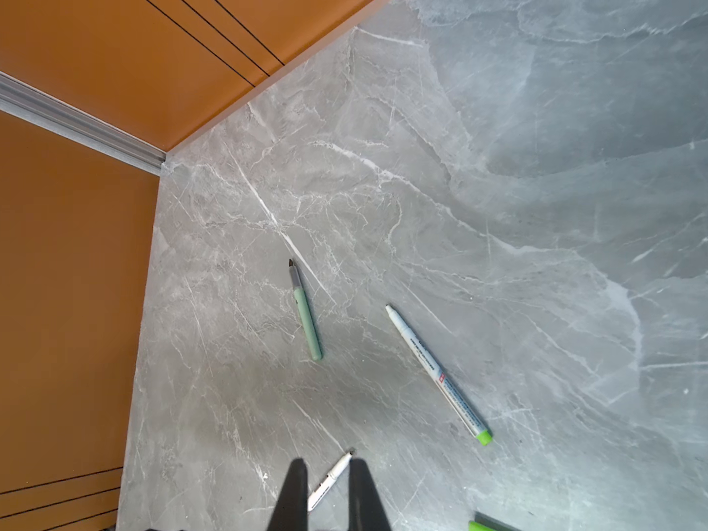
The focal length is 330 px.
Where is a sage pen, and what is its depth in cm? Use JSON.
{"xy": [293, 270], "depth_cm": 39.5}
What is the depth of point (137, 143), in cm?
71.2
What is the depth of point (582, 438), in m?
0.21
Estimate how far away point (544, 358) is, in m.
0.23
